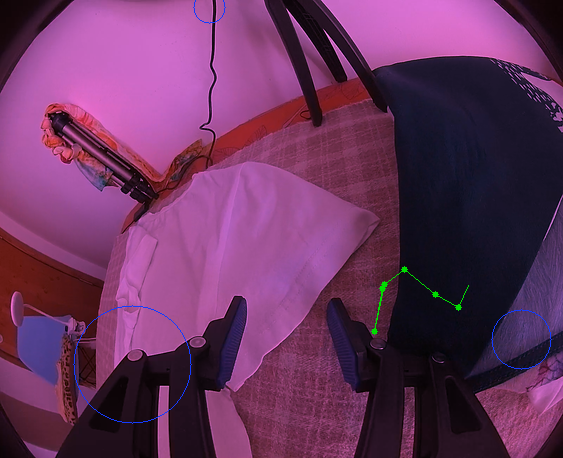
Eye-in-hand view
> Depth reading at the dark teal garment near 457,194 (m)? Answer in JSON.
{"answer_m": 0.065}
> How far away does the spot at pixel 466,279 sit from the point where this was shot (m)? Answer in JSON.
{"answer_m": 0.058}
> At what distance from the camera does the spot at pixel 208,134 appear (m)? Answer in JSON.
{"answer_m": 0.320}
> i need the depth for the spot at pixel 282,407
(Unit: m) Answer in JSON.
{"answer_m": 0.110}
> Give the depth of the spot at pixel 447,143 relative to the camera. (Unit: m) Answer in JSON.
{"answer_m": 0.068}
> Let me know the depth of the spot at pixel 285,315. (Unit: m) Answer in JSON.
{"answer_m": 0.137}
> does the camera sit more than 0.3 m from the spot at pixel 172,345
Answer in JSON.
{"answer": false}
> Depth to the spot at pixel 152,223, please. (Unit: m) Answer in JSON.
{"answer_m": 0.322}
